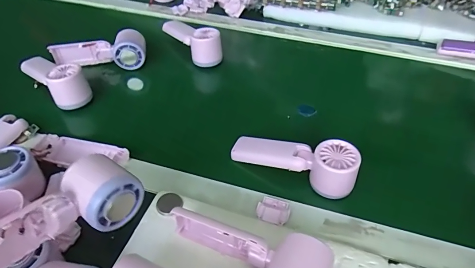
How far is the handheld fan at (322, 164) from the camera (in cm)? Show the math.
Edge pixels: (239, 137), (354, 184)
Actual size: about 16.7 cm
Size in the image = sqrt((354 - 239)^2 + (184 - 137)^2) = 124 px
Focal length: about 340 px
Depth = focal length * actual size / size in the image = 340 * 16.7 / 124 = 45.8 cm
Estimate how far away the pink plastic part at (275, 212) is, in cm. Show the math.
Edge pixels: (257, 205), (289, 215)
Actual size: about 4.1 cm
Size in the image = sqrt((289 - 257)^2 + (215 - 205)^2) = 34 px
Depth = focal length * actual size / size in the image = 340 * 4.1 / 34 = 41.0 cm
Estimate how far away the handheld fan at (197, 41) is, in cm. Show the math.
Edge pixels: (162, 29), (221, 41)
Actual size: about 11.3 cm
Size in the image = sqrt((221 - 162)^2 + (41 - 29)^2) = 60 px
Depth = focal length * actual size / size in the image = 340 * 11.3 / 60 = 64.0 cm
